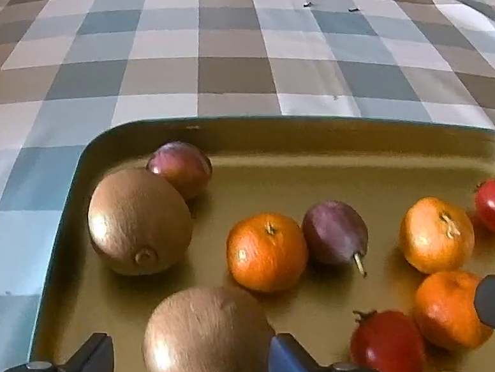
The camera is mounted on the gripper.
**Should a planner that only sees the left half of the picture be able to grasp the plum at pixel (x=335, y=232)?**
No

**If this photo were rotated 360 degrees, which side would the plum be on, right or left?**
Right

